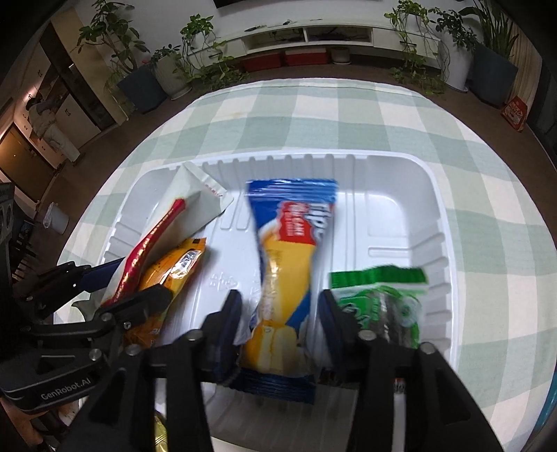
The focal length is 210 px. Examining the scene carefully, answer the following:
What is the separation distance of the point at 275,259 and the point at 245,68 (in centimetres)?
209.5

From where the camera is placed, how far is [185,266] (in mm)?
142

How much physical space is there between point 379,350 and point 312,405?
0.243ft

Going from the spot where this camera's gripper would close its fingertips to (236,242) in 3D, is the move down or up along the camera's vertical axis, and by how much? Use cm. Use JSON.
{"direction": "up", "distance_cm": 3.4}

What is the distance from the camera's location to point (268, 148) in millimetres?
201

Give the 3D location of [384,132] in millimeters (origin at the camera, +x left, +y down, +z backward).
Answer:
(-108, -109, -177)

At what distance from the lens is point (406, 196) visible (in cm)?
13.6

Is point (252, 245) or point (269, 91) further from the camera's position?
point (269, 91)

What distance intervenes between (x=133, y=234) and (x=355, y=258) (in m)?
0.207

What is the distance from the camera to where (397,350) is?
0.213ft

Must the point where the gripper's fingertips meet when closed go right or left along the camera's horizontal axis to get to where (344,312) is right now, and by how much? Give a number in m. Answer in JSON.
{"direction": "right", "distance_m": 0.029}

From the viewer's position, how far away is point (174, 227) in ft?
0.482

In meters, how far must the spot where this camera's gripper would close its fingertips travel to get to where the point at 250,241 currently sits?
0.053

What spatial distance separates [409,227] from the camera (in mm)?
130

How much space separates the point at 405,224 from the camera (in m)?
0.135

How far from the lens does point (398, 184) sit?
13.8cm

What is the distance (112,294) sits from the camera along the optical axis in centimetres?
11.2

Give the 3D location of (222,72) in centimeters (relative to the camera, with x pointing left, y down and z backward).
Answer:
(48.6, -145.2, -137.7)

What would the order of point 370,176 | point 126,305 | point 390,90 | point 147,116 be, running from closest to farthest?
point 126,305 < point 370,176 < point 390,90 < point 147,116

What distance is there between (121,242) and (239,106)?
8.86 inches

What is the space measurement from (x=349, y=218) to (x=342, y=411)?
135 mm

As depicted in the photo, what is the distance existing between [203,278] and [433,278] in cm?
15.7

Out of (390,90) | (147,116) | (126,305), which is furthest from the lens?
(147,116)

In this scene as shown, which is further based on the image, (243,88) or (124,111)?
(124,111)

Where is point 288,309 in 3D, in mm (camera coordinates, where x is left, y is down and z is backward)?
(-5, 36, -106)

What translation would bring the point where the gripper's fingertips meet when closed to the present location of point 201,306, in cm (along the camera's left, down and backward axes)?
(5.8, 1.2, -1.5)

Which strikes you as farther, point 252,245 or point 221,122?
point 221,122
